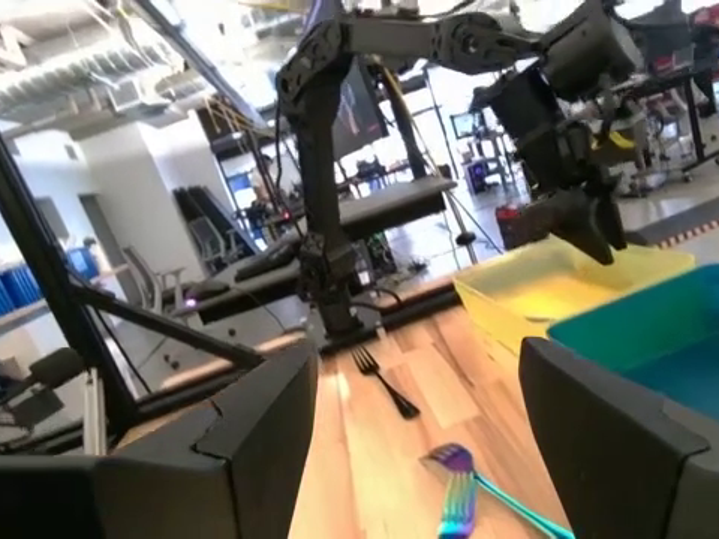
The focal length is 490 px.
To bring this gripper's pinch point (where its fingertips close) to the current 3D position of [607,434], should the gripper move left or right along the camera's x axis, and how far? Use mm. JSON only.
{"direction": "right", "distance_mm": 23}

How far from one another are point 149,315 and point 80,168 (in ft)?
16.807

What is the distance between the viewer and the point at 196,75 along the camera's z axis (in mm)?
5024

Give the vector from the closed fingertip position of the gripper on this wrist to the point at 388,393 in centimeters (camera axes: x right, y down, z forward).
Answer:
(2.0, 12.6, 45.9)

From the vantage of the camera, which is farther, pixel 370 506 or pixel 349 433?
pixel 349 433

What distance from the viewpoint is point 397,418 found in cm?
50.7

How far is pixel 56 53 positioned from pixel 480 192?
154.48 inches

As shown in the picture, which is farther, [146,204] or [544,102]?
[146,204]

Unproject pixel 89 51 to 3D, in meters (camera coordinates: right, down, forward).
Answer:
(-2.237, -1.807, 4.095)

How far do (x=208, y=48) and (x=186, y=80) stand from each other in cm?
62.7

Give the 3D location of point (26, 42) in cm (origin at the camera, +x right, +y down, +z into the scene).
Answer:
(-269.4, -183.8, 401.9)

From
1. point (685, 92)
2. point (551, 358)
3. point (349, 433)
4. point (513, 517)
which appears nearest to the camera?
point (551, 358)

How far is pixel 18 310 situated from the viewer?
230.0cm

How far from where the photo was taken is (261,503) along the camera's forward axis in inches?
2.77

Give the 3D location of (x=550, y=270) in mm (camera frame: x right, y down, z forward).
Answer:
(286, 1, 714)

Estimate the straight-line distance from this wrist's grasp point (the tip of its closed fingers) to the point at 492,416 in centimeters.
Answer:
37.9

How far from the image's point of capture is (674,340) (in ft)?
1.445

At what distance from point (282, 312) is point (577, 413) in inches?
46.90

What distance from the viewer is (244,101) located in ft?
15.776

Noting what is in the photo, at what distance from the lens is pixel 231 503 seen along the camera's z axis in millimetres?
59

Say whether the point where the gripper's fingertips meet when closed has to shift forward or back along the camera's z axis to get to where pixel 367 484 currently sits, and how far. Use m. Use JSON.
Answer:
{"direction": "forward", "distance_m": 0.311}

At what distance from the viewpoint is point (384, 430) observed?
0.494m

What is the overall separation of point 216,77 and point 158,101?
83.8 centimetres

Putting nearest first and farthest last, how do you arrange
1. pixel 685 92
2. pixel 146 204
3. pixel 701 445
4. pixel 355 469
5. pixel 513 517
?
pixel 701 445, pixel 513 517, pixel 355 469, pixel 685 92, pixel 146 204

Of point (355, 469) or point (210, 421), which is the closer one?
point (210, 421)

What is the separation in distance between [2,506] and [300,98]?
0.623 meters

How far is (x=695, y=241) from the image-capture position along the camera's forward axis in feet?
8.742
